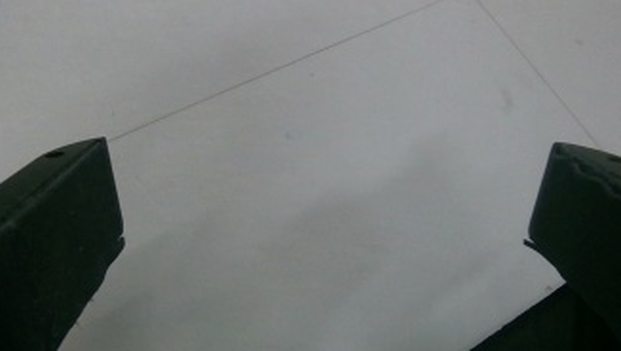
In this picture, how far from the camera is the spot at <454, 59>? Tell me briefly.
=> It's 15.3 centimeters away.
Checking: how far is the spot at <437, 348> from the spot at <175, 186>? Tell me briefly.
=> 8.8 centimeters
Depth estimate for the spot at <608, 281>, please. Tell me briefly.
=> Depth: 6.8 centimeters.
Need depth of the spot at <508, 42> from the camera. Tell me briefly.
=> Close to 16.0 centimeters.
From this vantage point, how far off is the spot at <308, 67>? Tell me briefly.
=> Close to 14.4 centimeters.
What is the distance between the camera and the spot at <354, 33>? Tell me briefly.
=> The spot at <354, 33> sits about 15.2 centimeters away.
